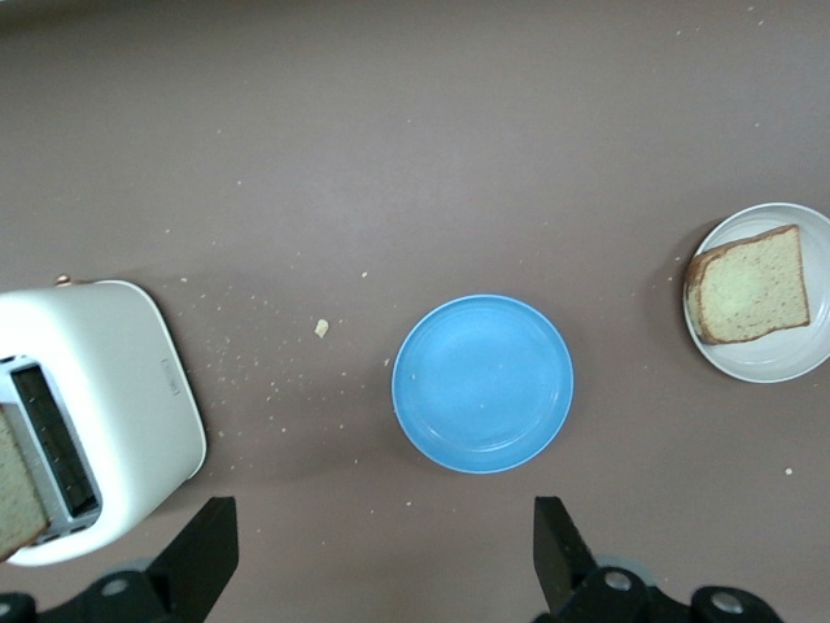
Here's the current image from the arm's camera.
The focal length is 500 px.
Question: Fingertips: closer than 30 inches to the toaster?
Answer: yes

